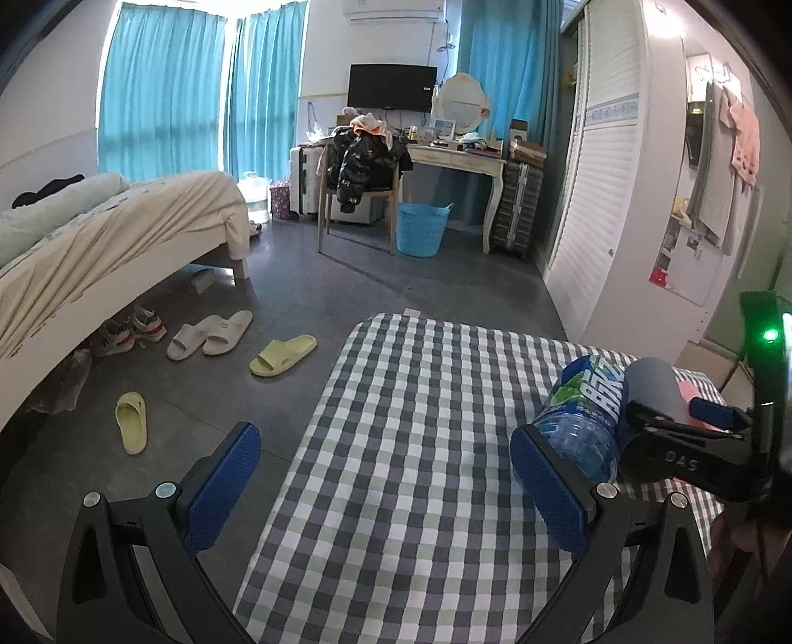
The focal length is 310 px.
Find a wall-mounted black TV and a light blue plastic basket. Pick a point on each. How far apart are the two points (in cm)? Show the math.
Wall-mounted black TV: at (375, 85), depth ≈ 187.5 cm
Light blue plastic basket: at (419, 224), depth ≈ 174.5 cm
Gap in the image plane ≈ 143.3 cm
Depth gap = 187.5 − 174.5 = 13.0 cm
Total distance = √(gap in the image plane² + depth gap²) = √(143.3² + 13.0²) = 143.9 cm
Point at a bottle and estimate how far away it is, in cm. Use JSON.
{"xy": [578, 416], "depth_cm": 14.8}
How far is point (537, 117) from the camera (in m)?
1.709
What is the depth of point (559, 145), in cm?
171.9
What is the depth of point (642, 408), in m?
0.158
